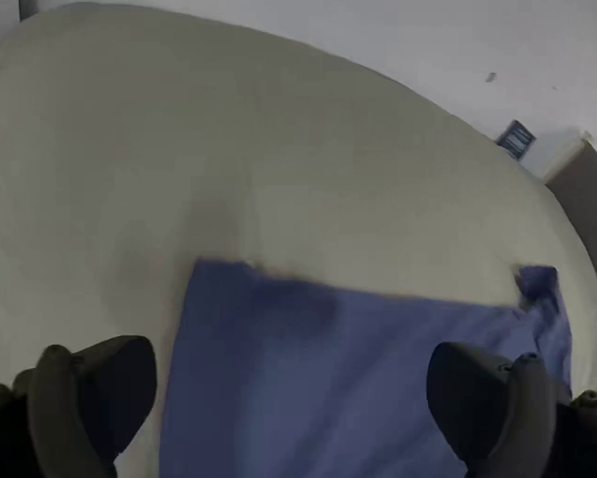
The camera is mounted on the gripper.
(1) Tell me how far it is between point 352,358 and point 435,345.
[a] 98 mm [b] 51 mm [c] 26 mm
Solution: a
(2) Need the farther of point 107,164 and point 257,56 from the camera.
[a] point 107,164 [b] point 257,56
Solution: b
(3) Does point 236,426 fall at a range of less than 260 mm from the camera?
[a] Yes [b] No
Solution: a
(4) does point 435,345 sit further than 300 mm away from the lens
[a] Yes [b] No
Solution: b
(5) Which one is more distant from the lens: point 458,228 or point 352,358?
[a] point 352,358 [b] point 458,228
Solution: b
